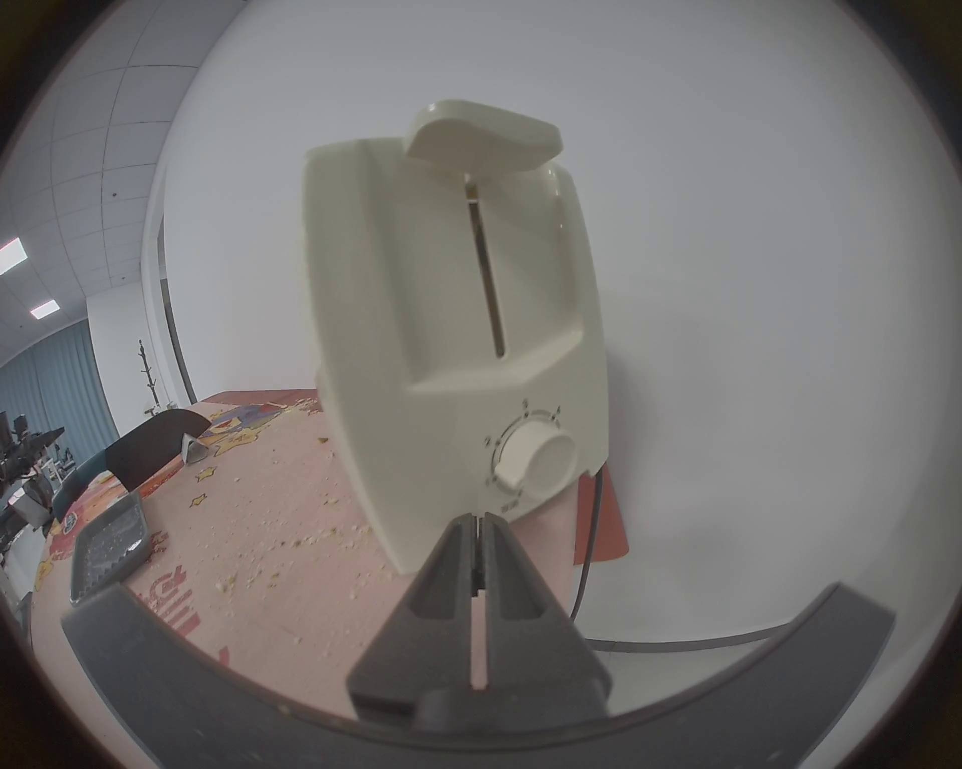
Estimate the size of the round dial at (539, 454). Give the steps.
True size ≈ 2.7 cm
Edges: (525, 493), (552, 423)
Apparent size = √((552 - 525)² + (493 - 423)²) = 75 px
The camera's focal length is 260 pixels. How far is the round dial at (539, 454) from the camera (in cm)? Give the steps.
Distance = focal length · true size / apparent size = 260 · 2.7 / 75 = 9.4 cm
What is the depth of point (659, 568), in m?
0.311
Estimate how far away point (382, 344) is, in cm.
7.2
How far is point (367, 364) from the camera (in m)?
0.071
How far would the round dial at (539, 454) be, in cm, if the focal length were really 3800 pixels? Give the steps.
Distance = focal length · true size / apparent size = 3800 · 2.7 / 75 = 136.8 cm
